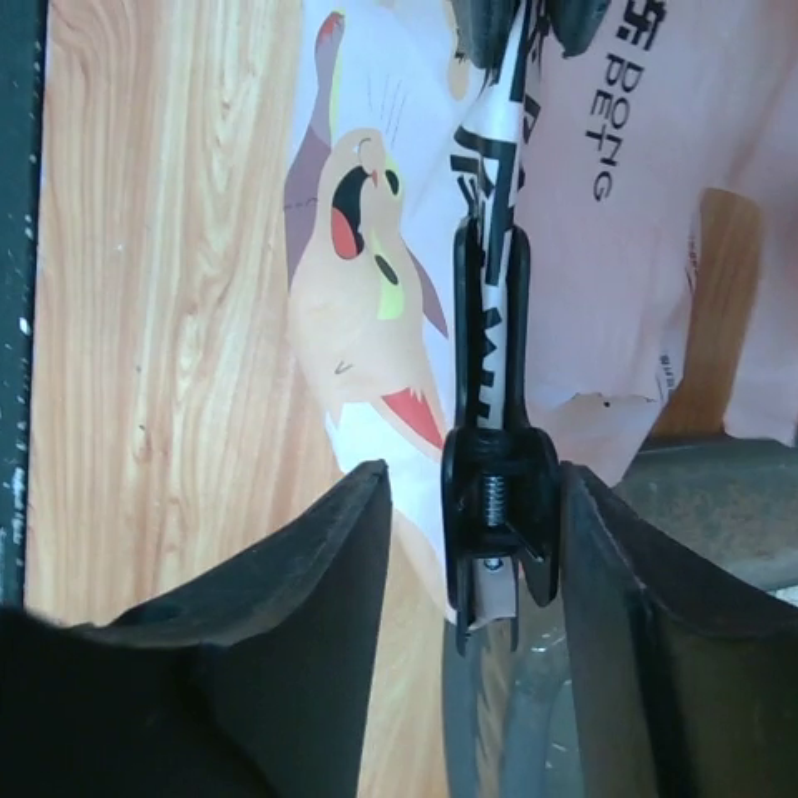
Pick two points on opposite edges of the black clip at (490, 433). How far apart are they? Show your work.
Actual size ≈ 1.9 cm
Opposite edges: (447, 436), (542, 431)
Size in the image = √((542 - 447)² + (436 - 431)²) = 95 px
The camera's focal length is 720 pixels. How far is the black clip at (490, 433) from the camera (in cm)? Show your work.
Distance = focal length · actual size / size in the image = 720 · 1.9 / 95 = 14.4 cm
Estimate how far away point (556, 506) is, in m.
0.14
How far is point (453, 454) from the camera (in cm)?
14.0
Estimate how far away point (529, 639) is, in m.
0.20
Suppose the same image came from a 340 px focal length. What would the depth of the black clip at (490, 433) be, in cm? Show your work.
Distance = focal length · actual size / size in the image = 340 · 1.9 / 95 = 6.8 cm
